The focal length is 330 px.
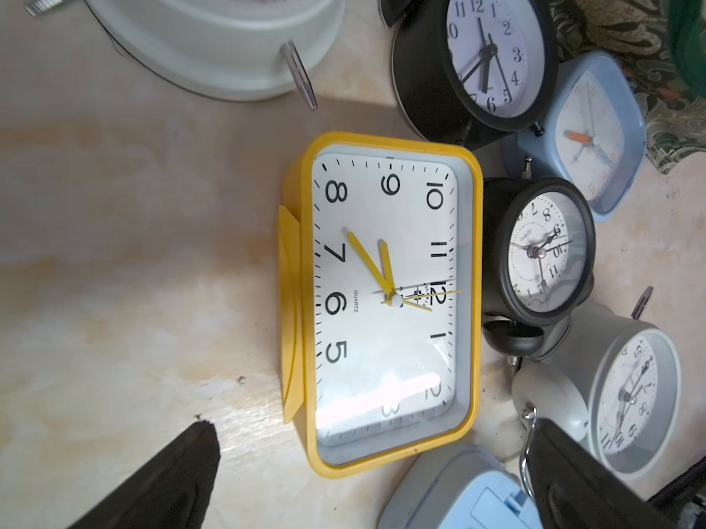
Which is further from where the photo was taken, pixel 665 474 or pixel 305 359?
pixel 665 474

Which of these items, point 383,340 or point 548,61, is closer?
point 383,340

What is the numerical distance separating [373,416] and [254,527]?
86mm

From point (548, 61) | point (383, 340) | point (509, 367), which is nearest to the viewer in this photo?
point (383, 340)

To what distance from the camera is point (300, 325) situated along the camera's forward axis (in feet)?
0.442

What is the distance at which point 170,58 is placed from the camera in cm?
13.3

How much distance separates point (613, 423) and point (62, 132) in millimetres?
336

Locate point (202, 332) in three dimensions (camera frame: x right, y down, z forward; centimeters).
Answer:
(-7.0, 3.0, 15.7)

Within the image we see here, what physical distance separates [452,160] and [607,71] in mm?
143

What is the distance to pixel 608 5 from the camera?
0.183 metres

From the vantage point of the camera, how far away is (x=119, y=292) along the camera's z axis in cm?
14.4

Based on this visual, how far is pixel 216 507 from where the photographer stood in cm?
16.7

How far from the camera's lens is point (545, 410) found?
0.197 meters

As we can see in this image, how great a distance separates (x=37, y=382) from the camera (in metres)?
0.136

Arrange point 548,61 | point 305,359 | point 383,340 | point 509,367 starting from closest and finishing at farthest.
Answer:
point 305,359 < point 383,340 < point 548,61 < point 509,367

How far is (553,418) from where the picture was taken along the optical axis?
19.5cm

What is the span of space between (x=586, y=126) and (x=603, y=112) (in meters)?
0.019

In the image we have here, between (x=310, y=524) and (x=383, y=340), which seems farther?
(x=310, y=524)

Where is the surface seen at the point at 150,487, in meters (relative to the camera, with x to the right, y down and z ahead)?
(-0.046, 0.047, 0.077)

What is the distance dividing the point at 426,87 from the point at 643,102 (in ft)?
0.649

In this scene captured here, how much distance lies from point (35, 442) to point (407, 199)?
182mm

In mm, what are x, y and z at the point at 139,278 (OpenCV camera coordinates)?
(-93, 6, 146)

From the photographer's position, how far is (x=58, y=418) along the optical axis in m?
0.140
